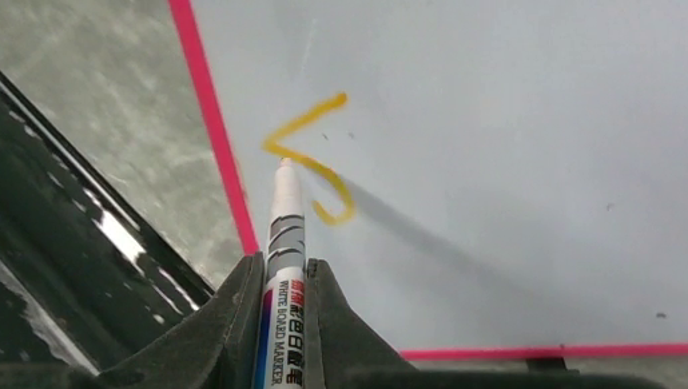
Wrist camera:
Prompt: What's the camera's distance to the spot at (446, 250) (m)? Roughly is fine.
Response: Its depth is about 0.22m.

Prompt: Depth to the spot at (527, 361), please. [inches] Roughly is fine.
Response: Maybe 11in.

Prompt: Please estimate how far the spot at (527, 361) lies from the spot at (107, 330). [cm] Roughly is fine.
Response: Close to 21cm.

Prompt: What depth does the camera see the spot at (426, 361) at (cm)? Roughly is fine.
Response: Its depth is about 27cm.

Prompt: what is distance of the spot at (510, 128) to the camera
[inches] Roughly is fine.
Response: Depth: 7in.

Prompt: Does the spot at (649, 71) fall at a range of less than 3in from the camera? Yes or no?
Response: No

